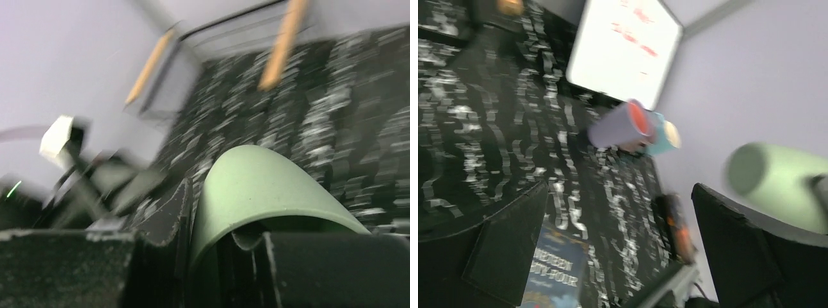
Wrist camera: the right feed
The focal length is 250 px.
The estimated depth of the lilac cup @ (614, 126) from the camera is 543 millimetres.
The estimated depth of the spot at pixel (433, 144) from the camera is 321 millimetres.
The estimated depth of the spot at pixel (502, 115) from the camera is 419 millimetres.
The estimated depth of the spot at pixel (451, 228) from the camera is 77 millimetres.
